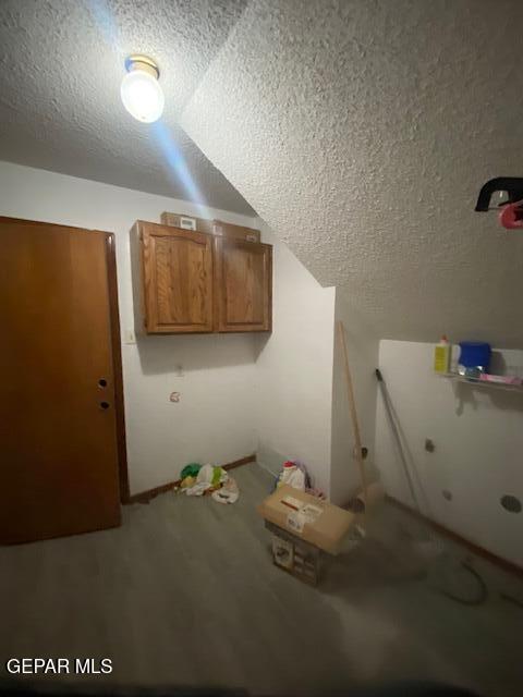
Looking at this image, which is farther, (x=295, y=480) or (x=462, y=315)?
(x=295, y=480)

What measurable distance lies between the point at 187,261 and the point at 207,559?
1.83m

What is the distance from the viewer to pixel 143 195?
73.6 inches

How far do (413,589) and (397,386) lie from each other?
112cm

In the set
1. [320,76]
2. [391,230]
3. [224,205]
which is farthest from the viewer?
[224,205]

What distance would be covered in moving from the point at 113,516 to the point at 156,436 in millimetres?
554

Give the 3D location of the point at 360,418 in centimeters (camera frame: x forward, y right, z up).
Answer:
(192, 74, -52)

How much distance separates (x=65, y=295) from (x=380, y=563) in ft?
7.71

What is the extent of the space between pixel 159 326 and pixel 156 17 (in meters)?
1.32

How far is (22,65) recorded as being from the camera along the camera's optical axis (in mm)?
910

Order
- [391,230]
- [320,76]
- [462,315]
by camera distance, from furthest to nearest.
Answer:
[462,315]
[391,230]
[320,76]

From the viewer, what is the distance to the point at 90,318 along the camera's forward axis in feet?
5.14

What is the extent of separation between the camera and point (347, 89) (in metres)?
0.78

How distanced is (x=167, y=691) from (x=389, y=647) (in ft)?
2.87

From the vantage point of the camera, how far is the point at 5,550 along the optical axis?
1.49 m

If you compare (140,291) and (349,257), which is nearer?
(349,257)

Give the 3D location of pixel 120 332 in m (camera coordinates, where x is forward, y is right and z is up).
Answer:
(1.85, -1.01, 0.11)

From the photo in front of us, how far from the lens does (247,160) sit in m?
1.16

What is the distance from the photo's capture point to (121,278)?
1.82 metres

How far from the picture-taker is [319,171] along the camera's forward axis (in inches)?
40.4

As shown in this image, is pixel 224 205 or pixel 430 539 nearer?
pixel 430 539

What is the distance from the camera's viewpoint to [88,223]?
1.72 meters

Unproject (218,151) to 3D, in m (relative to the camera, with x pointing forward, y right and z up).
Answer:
(1.20, -0.20, 0.91)
